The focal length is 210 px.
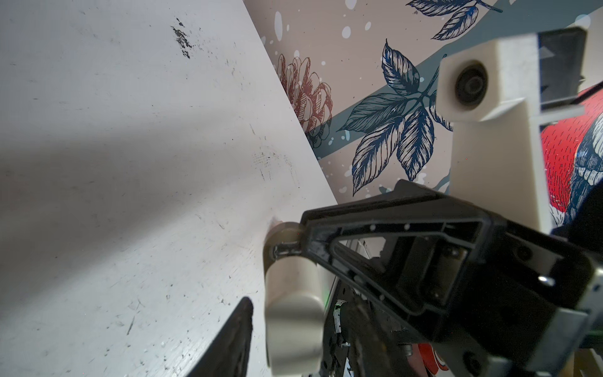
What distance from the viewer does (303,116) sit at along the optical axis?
25.28 inches

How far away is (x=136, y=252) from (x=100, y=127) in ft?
0.379

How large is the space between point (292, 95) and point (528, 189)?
0.608 m

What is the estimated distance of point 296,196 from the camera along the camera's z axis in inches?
17.55

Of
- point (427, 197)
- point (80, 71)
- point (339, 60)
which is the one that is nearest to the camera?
point (427, 197)

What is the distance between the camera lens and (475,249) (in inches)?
3.69

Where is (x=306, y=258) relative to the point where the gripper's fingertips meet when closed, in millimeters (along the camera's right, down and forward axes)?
(4, -17, 8)

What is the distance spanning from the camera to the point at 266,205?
1.175 ft

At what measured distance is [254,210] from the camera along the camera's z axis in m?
0.331

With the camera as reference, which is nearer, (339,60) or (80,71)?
(80,71)

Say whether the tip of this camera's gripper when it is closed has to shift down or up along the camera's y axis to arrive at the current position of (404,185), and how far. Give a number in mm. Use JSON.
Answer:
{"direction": "up", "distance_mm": 50}

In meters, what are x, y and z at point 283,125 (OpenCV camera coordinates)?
(-0.040, -0.128, 0.503)

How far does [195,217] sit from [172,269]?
5.7 centimetres

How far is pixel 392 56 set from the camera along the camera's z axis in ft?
1.627

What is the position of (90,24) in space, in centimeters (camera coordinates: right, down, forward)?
(-22.3, -15.9, 22.5)

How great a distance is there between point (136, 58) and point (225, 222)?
0.703ft

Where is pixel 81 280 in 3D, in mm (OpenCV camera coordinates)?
(-164, 68, 158)

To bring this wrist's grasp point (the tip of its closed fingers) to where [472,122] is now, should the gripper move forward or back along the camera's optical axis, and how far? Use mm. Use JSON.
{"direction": "forward", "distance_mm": 19}

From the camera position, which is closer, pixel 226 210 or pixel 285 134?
pixel 226 210

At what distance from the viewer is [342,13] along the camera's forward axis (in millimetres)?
515

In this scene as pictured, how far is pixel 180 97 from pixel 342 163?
45.7 cm

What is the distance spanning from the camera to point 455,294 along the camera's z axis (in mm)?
98

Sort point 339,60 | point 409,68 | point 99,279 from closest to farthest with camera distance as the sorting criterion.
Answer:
point 99,279
point 409,68
point 339,60

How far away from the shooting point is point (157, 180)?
0.228m

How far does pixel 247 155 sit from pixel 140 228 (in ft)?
0.631

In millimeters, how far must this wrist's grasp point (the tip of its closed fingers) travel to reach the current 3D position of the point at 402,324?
56

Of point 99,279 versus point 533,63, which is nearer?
point 533,63
